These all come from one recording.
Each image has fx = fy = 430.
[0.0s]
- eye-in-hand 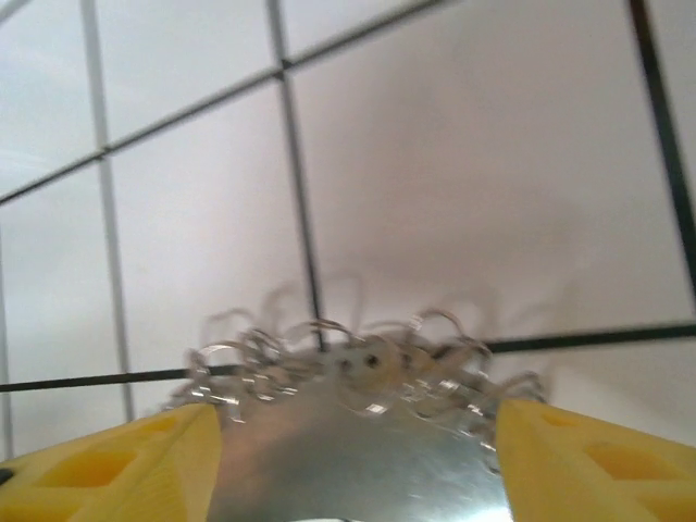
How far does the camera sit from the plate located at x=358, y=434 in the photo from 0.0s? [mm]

131

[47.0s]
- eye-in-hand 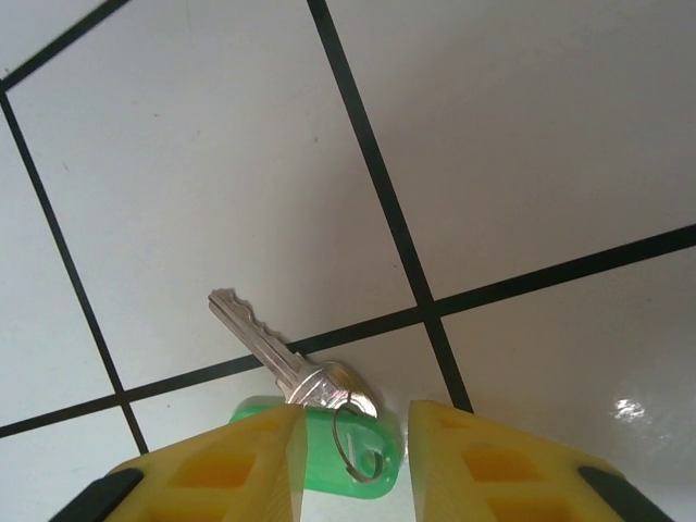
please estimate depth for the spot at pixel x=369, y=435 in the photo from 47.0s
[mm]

105

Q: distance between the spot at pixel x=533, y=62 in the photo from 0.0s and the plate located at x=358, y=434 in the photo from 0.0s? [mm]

116

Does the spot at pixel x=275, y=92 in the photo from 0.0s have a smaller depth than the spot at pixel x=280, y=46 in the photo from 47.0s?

no

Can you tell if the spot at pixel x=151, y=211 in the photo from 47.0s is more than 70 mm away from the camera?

yes

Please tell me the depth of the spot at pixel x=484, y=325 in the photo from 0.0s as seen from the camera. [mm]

116

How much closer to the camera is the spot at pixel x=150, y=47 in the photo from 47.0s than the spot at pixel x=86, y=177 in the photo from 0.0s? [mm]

88

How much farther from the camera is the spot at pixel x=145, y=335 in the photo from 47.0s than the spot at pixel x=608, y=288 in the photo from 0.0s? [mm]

22

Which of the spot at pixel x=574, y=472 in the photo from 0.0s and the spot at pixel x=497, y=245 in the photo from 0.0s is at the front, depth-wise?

spot at pixel x=574, y=472 in the photo from 0.0s

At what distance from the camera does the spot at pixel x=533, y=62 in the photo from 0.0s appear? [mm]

111

